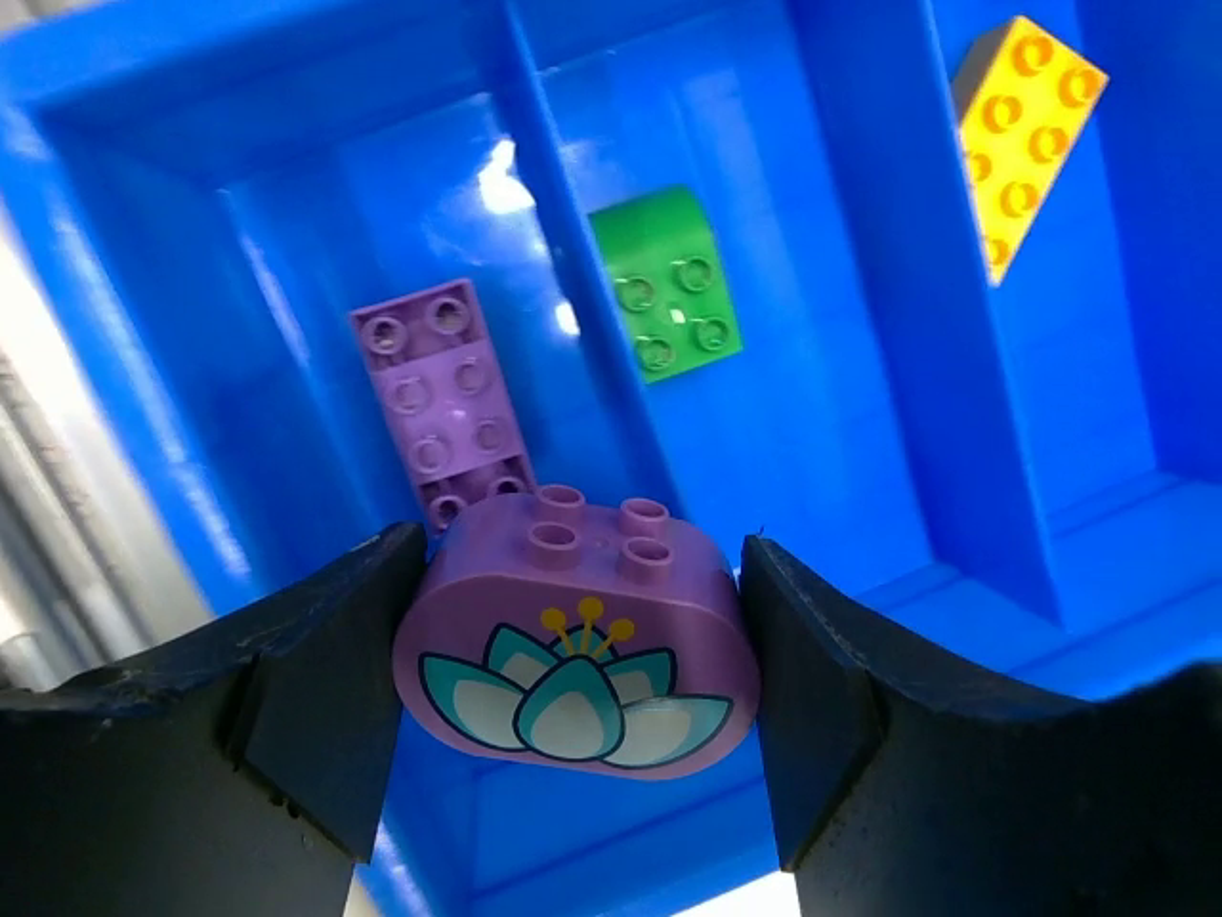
Reading across the image the way English is read, which one comes later, the flower-printed purple brick at (569,635) or the yellow brick at (1024,86)?
The yellow brick.
Starting at the green brick at (655,237) in the picture, which direction, left or right, leads horizontally to the yellow brick at (1024,86)?
Right.
Subtracting the camera distance of the flower-printed purple brick at (569,635) from that of the yellow brick at (1024,86), is the result positive or negative?
Positive.
